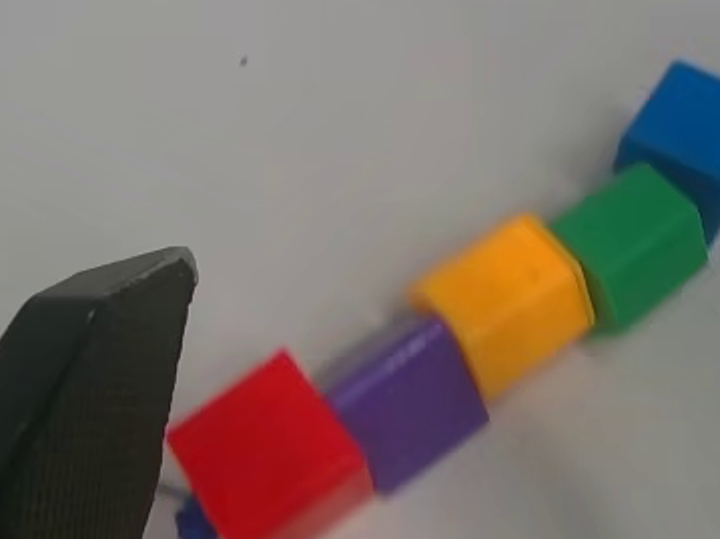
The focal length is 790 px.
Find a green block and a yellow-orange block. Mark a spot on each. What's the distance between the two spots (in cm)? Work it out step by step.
Green block: at (636, 237), depth ≈ 18.7 cm
Yellow-orange block: at (510, 297), depth ≈ 18.1 cm
Difference in the image plane ≈ 3.4 cm
Depth difference = 18.7 - 18.1 = 0.6 cm
Distance = √(difference in the image plane² + depth difference²) = √(3.4² + 0.6²) = 3.5 cm
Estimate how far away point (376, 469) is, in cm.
17.9
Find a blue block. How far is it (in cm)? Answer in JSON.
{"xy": [702, 127], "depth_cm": 20.0}
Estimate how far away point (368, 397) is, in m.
0.173
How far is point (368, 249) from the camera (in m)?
0.229
